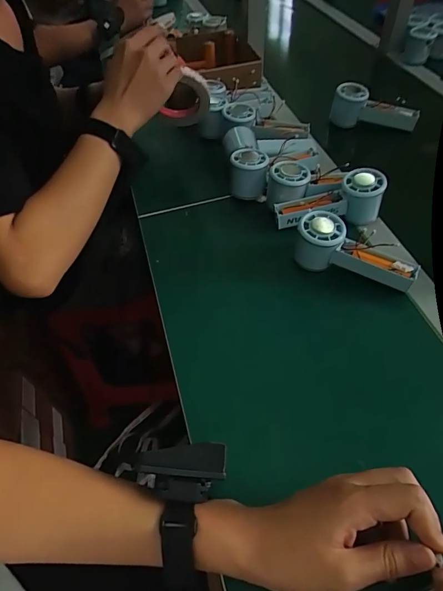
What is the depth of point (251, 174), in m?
0.564
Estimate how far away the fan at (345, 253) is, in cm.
48.7
